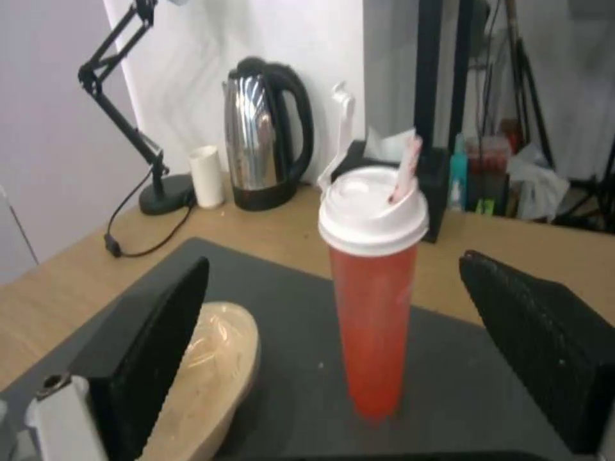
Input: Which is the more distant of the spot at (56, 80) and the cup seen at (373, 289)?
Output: the spot at (56, 80)
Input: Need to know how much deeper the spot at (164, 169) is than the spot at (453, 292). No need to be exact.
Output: approx. 0.33 meters
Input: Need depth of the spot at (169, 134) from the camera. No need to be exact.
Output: approx. 1.01 meters
